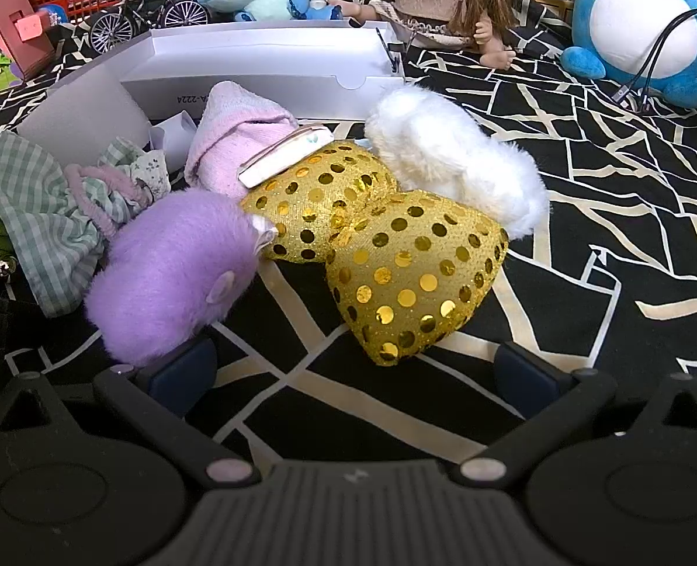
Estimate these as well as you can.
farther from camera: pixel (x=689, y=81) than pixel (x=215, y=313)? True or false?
True.
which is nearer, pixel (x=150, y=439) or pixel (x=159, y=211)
Pixel (x=150, y=439).
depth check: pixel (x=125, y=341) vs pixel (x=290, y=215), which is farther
Pixel (x=290, y=215).
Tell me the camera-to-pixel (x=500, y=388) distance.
14.4 centimetres.
